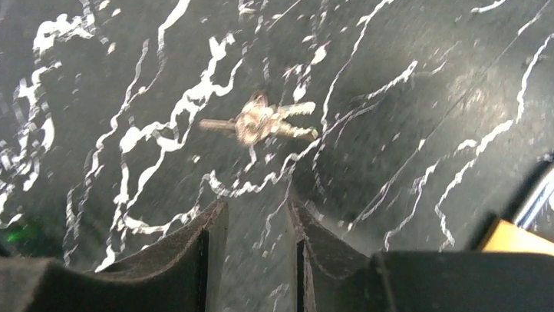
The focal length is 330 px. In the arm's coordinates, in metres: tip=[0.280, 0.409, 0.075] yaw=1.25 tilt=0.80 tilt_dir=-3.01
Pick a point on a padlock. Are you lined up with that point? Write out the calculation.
Padlock: pixel (509, 238)
Where the gripper would land, going straight down: (294, 183)
Error right in the image ≈ 0.107 m
Error up in the image ≈ -0.014 m
Image right, in the arm's axes = (cos(yaw), sin(yaw)) = (cos(1.25), sin(1.25)) = (0.315, 0.949)
Image up, in the arm's axes = (-sin(yaw), cos(yaw)) = (-0.949, 0.315)
Move = error right × image right + error up × image up = 0.107 × (0.315, 0.949) + (-0.014) × (-0.949, 0.315) = (0.047, 0.097) m
Target = tip + move = (0.280, 0.409) + (0.047, 0.097) = (0.327, 0.506) m
Distance to move = √(0.047² + 0.097²) = 0.108 m
Lined up (within 0.02 m)? 0.108 ≥ 0.02, so no
